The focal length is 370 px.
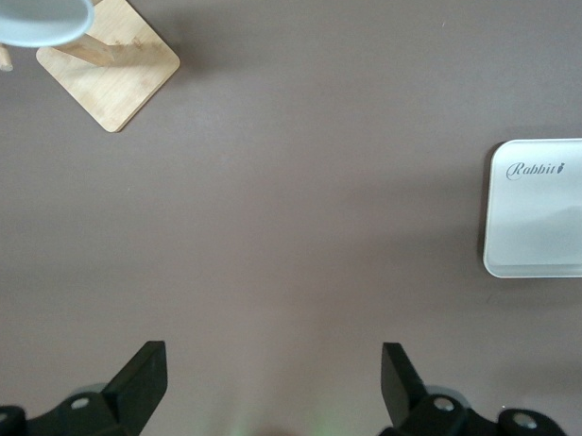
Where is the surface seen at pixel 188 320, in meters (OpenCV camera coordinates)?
(-0.179, 0.180, 0.639)

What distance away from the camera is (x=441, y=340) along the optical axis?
2.052ft

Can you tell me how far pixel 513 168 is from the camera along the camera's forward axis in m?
0.565

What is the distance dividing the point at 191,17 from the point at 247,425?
70.1 cm

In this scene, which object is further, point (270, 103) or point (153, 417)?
point (153, 417)

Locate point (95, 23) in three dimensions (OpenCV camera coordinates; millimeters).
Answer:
(-290, -290, 549)

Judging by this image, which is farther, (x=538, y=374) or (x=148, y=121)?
(x=538, y=374)

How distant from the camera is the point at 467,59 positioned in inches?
21.34

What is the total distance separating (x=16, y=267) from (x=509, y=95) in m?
0.856

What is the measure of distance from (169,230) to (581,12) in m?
0.701

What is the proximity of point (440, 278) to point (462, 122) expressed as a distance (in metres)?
0.254

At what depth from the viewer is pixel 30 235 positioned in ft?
2.044

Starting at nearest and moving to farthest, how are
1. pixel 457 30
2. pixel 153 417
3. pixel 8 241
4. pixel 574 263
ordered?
pixel 457 30 → pixel 574 263 → pixel 8 241 → pixel 153 417

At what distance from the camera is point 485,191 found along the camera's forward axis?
0.576 meters

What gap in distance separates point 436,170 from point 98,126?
1.772 feet

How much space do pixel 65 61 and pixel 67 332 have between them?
0.457 meters

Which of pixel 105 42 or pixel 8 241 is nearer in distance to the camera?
pixel 105 42

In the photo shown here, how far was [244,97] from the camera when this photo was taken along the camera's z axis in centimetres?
56.7

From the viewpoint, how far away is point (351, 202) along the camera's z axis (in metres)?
0.589

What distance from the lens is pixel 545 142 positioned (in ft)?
1.825

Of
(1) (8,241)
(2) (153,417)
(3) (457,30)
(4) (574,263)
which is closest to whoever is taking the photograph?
(3) (457,30)

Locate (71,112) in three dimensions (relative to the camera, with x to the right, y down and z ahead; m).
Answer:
(-0.347, -0.166, 0.582)

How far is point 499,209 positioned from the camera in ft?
1.893
